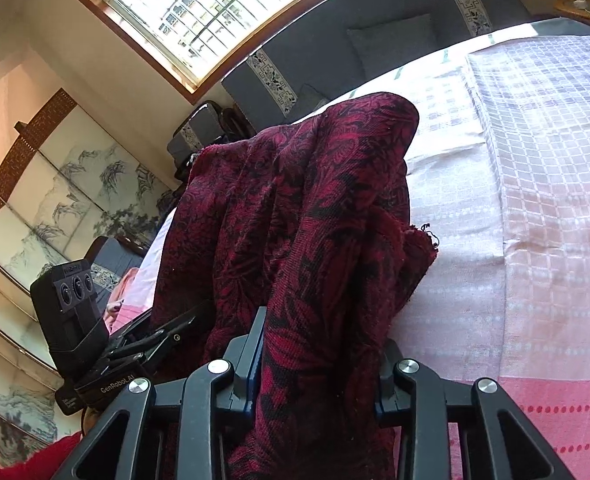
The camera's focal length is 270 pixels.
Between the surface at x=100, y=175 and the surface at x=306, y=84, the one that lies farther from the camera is the surface at x=100, y=175.
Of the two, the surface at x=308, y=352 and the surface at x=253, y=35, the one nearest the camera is the surface at x=308, y=352.
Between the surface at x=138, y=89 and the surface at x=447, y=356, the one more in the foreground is the surface at x=447, y=356.
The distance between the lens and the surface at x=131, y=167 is 1861 mm.
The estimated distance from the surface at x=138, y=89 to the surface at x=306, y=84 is 1266 mm.
